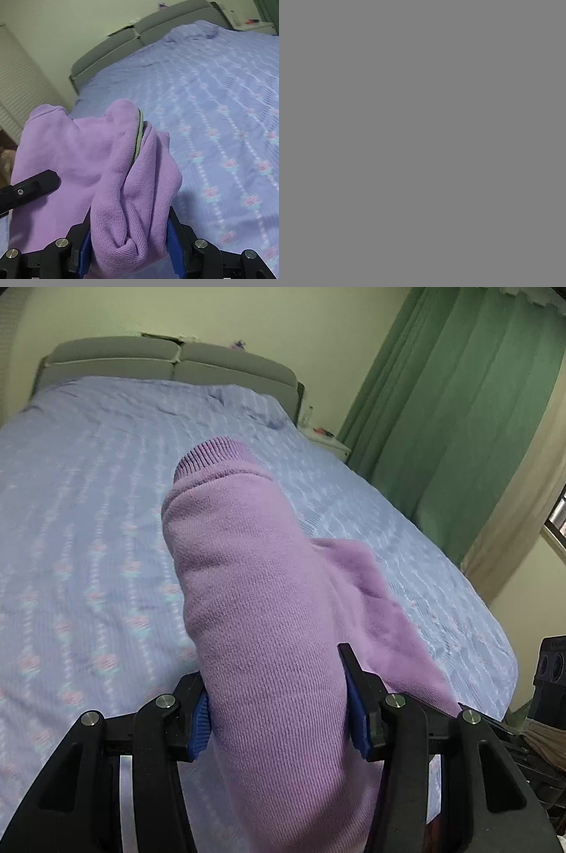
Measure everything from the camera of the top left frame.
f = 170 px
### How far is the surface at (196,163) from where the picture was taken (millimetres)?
261

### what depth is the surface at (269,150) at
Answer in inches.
8.2

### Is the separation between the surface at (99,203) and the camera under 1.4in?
No.

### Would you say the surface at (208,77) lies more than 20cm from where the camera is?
Yes.

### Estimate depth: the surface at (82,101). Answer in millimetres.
1371

